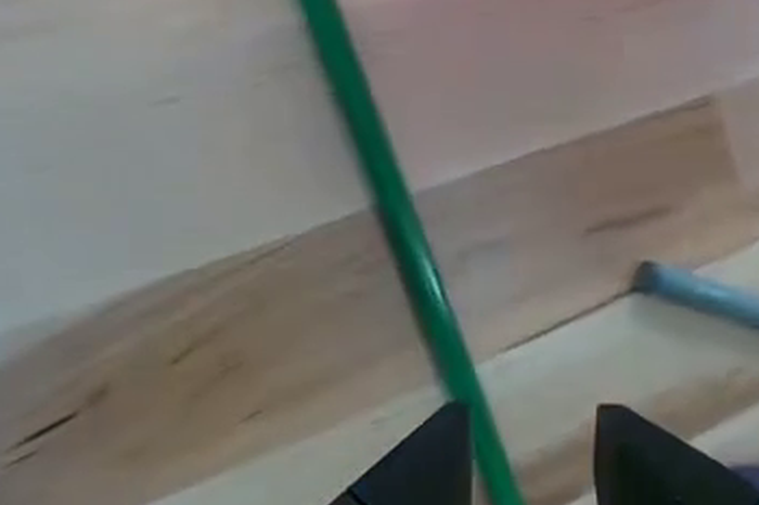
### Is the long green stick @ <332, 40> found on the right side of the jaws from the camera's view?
No

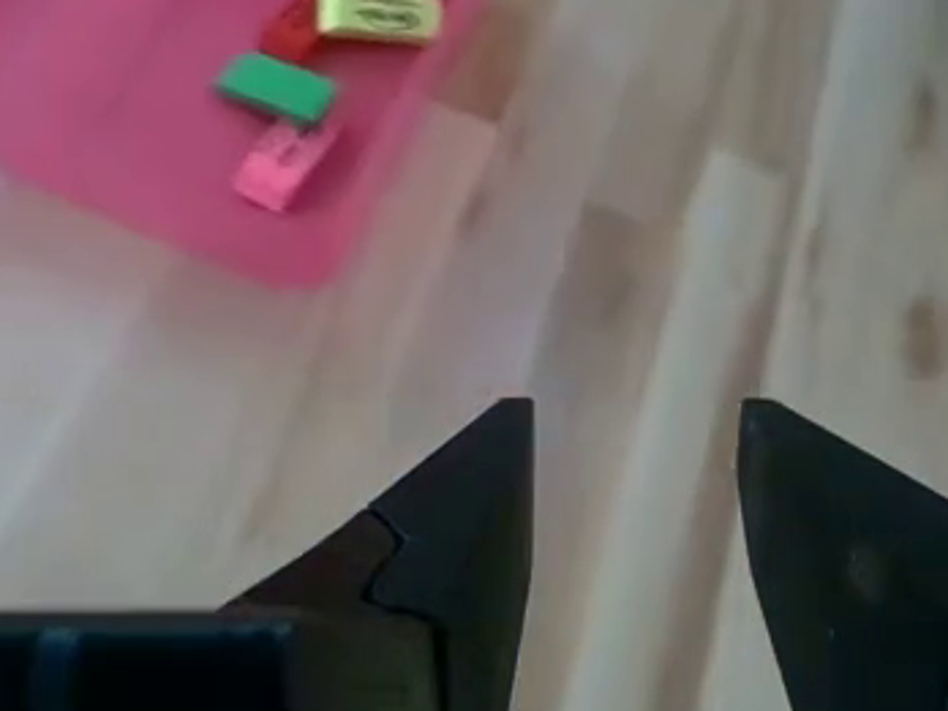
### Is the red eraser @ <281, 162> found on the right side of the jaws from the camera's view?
No

